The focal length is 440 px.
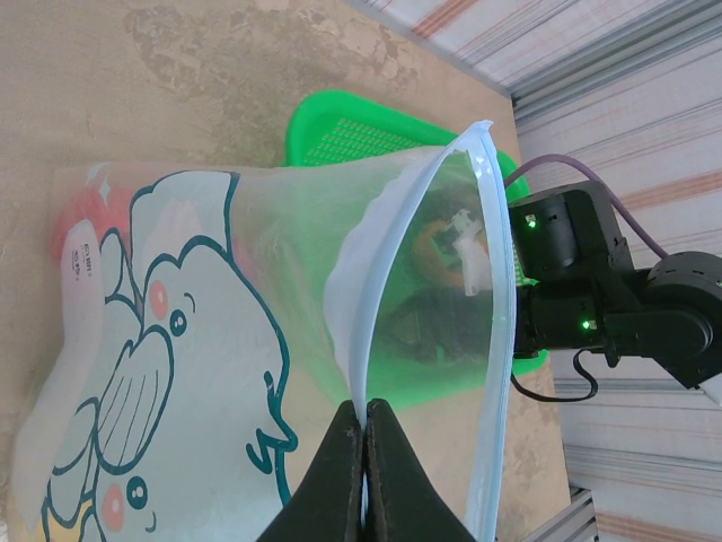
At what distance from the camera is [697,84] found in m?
0.664

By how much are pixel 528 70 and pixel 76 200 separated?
0.788 m

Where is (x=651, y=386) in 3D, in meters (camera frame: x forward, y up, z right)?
(0.692, -0.188, 0.469)

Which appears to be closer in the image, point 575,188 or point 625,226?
point 575,188

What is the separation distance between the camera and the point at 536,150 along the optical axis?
849mm

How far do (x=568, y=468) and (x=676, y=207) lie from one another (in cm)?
47.6

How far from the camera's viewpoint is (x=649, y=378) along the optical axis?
0.695 meters

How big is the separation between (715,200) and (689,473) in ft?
1.342

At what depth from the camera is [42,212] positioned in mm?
295

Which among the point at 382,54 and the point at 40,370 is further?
the point at 382,54

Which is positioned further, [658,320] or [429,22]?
[429,22]

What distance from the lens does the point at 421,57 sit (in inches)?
25.15

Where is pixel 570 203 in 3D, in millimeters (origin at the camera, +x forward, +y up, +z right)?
(309, 45, 151)

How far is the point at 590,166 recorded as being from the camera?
2.545 feet

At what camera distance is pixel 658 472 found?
0.680 metres

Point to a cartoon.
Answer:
[170,340]

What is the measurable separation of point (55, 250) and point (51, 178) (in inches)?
2.07

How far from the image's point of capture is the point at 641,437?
27.52 inches
